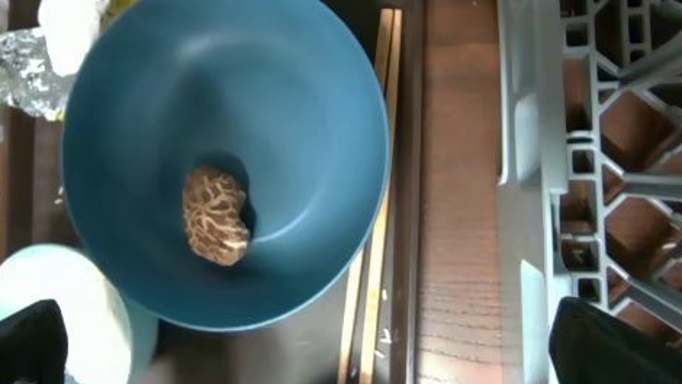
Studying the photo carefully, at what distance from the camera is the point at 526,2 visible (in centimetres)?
19.5

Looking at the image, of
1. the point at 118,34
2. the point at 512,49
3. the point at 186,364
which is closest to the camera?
the point at 512,49

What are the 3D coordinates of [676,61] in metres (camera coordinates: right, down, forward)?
(0.141, -0.055, 0.202)

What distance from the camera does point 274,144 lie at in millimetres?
296

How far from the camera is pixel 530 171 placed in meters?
0.203

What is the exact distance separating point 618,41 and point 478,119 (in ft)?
0.259

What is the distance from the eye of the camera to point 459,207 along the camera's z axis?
0.280m

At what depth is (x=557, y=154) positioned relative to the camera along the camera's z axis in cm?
17.5

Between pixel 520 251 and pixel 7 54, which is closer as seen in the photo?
pixel 520 251

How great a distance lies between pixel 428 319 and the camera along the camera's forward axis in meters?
0.285

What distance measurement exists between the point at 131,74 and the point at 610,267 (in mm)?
299

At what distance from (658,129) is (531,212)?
0.359 feet

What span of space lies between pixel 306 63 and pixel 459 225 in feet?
0.433

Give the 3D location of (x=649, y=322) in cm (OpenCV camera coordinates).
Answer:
(16.2, 6.8, 25.9)

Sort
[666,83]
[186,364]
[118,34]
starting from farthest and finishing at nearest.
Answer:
[186,364] > [118,34] > [666,83]

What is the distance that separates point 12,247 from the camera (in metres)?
0.343

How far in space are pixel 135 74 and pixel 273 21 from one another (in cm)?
9.8

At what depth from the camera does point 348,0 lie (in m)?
0.286

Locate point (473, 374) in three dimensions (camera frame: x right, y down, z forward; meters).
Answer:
(0.076, 0.105, 0.282)

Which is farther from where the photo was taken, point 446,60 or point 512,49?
point 446,60

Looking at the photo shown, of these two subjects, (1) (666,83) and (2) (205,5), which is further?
(2) (205,5)

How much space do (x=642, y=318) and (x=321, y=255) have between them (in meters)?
0.173

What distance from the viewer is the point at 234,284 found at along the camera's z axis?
28.6 cm
